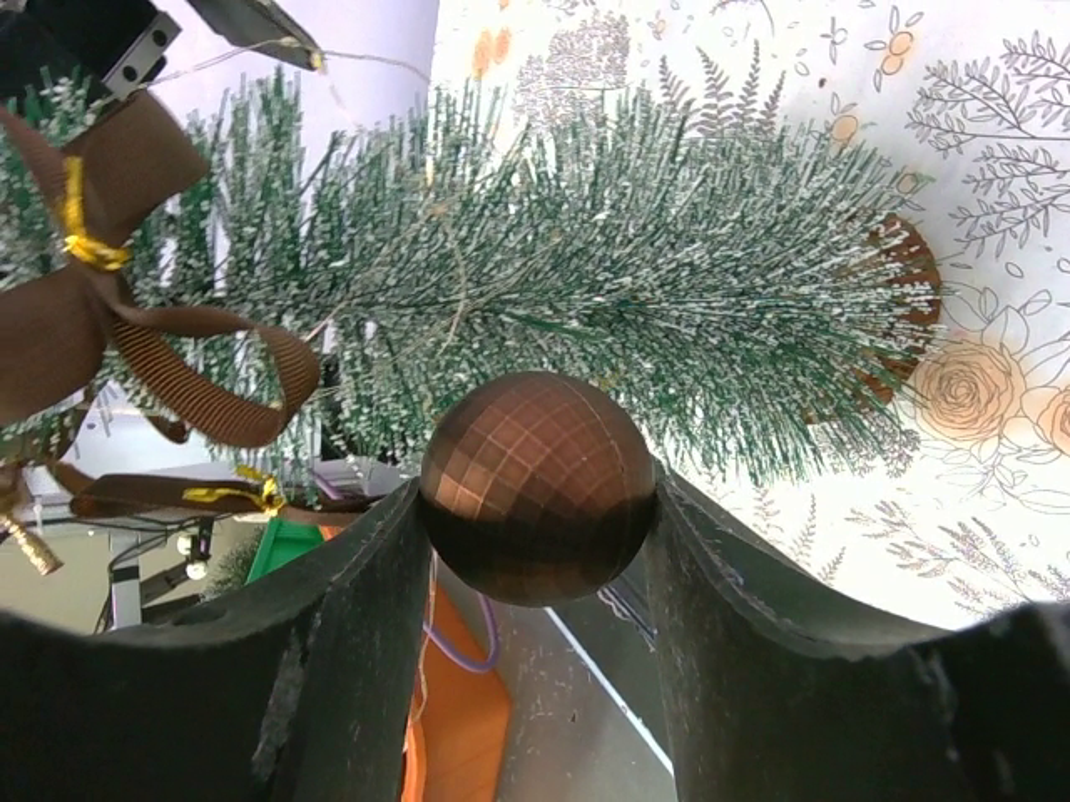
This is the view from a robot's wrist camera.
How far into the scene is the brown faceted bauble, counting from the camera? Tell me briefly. Maybe 120 millimetres.
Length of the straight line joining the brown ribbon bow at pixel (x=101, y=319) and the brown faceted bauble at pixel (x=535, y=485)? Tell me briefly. Around 81 millimetres, point to point.
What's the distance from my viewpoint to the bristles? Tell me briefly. Approximately 193 millimetres.
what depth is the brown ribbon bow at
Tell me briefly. It's roughly 111 millimetres from the lens.
